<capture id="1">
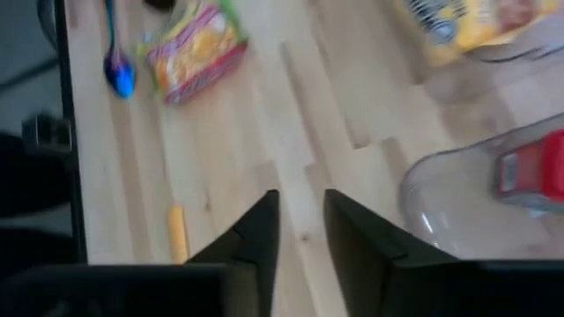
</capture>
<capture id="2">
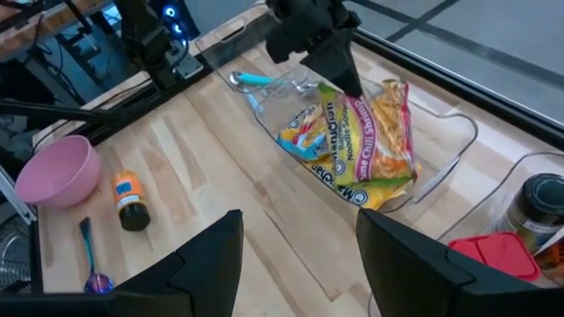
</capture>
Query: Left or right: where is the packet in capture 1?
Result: left
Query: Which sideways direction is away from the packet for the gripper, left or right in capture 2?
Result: left
